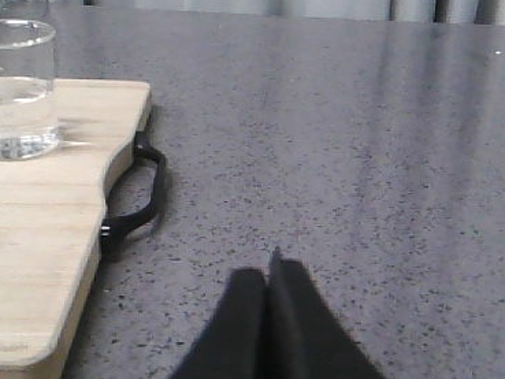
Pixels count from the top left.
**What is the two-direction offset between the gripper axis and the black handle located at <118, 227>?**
left 2.5 inches, then down 2.8 inches

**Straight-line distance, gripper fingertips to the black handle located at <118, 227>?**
roughly 7.4 inches

